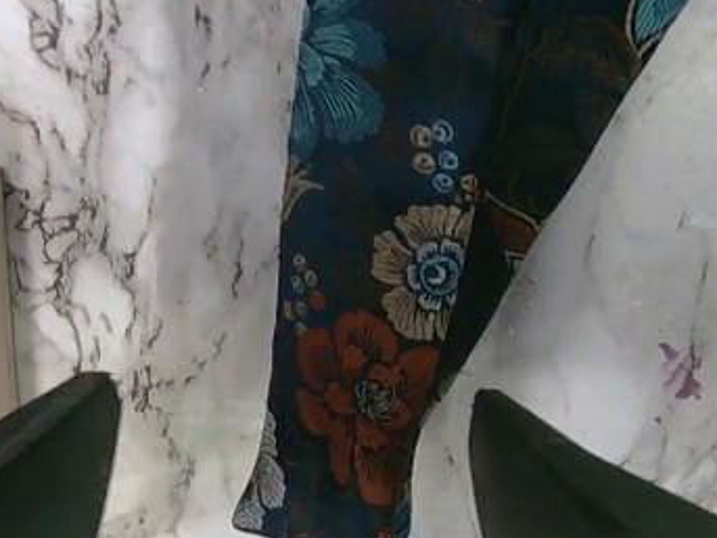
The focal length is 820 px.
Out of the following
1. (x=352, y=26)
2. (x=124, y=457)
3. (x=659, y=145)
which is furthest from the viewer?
(x=124, y=457)

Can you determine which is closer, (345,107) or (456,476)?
(345,107)

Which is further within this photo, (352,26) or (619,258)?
(619,258)

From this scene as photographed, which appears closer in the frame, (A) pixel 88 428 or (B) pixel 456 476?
(A) pixel 88 428

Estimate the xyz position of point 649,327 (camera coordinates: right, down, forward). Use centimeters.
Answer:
(5.3, 1.1, 15.4)

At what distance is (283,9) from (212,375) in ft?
0.266

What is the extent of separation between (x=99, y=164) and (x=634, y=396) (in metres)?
0.113

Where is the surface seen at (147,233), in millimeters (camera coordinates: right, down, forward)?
(-42, -7, 159)

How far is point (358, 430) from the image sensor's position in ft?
0.435

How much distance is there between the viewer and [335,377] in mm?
130

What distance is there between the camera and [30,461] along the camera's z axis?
4.44 inches

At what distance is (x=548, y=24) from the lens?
4.74 inches

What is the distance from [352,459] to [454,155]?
5.2cm

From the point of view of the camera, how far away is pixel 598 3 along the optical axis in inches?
4.62

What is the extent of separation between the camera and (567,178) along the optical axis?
13.4 centimetres

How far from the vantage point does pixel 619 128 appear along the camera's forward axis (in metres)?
0.134

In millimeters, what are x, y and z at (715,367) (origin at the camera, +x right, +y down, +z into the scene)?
(67, 19, 156)

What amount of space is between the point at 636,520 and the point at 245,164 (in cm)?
9.2

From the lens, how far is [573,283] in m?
0.151

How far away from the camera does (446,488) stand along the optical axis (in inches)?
7.26

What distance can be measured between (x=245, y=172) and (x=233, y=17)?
0.028 metres

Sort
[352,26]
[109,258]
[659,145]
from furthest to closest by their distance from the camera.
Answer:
[109,258] → [659,145] → [352,26]

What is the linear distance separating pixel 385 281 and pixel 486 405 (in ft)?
0.123
